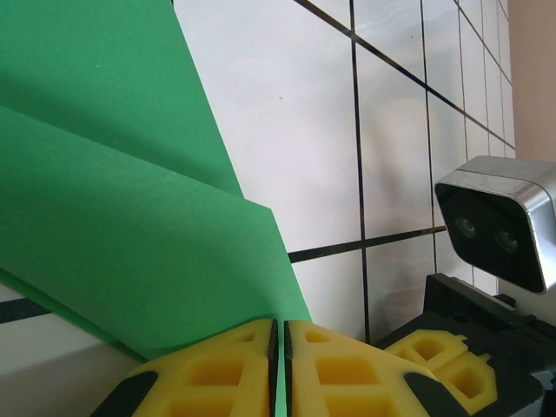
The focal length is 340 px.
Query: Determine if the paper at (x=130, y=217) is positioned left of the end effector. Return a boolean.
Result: True
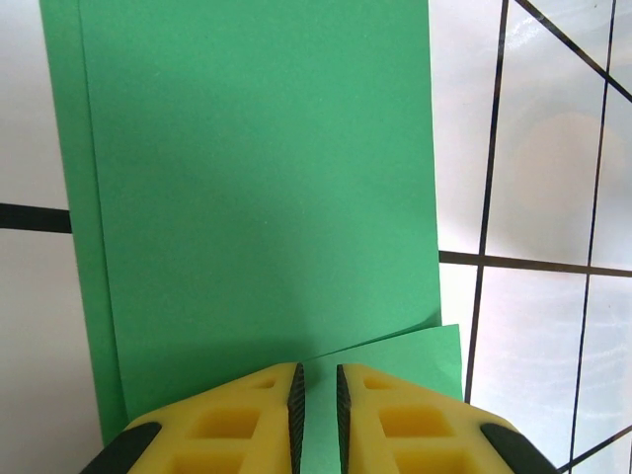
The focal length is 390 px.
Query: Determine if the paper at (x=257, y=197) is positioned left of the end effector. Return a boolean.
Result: True
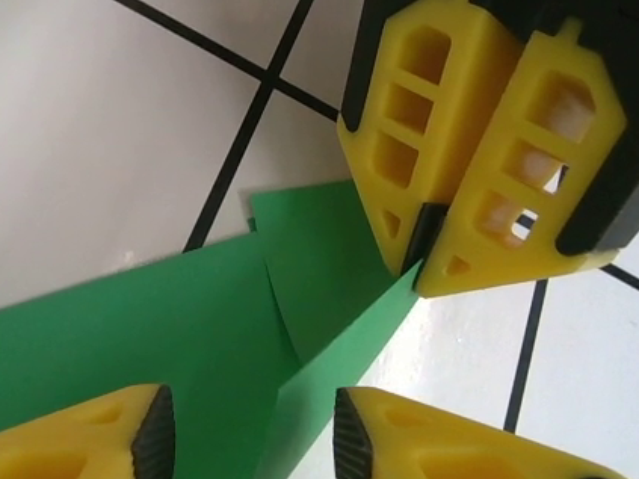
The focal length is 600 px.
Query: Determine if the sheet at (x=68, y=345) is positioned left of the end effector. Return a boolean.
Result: True
